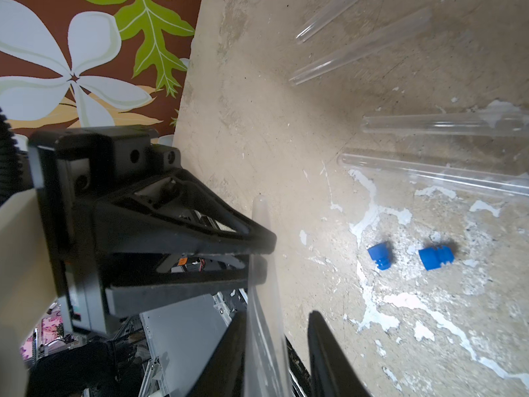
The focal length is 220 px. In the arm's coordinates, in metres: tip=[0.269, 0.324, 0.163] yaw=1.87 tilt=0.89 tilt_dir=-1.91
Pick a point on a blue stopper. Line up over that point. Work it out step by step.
Blue stopper: at (434, 257)
Spot straight below the gripper: (395, 259)
Offset right in the picture: about 0.032 m
Offset up in the picture: about 0.009 m
Picture right, in the arm's axes = (cos(yaw), sin(yaw)) = (cos(1.87), sin(1.87)) = (-0.295, 0.956)
Picture up, in the arm's axes = (-sin(yaw), cos(yaw)) = (-0.956, -0.295)
Move = offset right * picture right + offset up * picture up = 0.032 * (-0.295, 0.956) + 0.009 * (-0.956, -0.295) = (-0.018, 0.028) m
New position = tip + move = (0.269, 0.324) + (-0.018, 0.028) = (0.251, 0.352) m
Length of the move = sqrt((-0.018)^2 + 0.028^2) = 0.033 m
Lined up already (within 0.02 m)? 0.033 >= 0.02, so no
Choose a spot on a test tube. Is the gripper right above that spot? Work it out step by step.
Test tube: at (408, 26)
Spot straight below the gripper: (395, 259)
Offset right in the picture: about 0.013 m
Offset up in the picture: about 0.189 m
Picture right, in the arm's axes = (cos(yaw), sin(yaw)) = (cos(1.87), sin(1.87)) = (-0.295, 0.956)
Picture up, in the arm's axes = (-sin(yaw), cos(yaw)) = (-0.956, -0.295)
Move = offset right * picture right + offset up * picture up = 0.013 * (-0.295, 0.956) + 0.189 * (-0.956, -0.295) = (-0.185, -0.043) m
New position = tip + move = (0.269, 0.324) + (-0.185, -0.043) = (0.084, 0.281) m
Length of the move = sqrt((-0.185)^2 + (-0.043)^2) = 0.190 m
Lined up (within 0.02 m)? 0.190 >= 0.02, so no
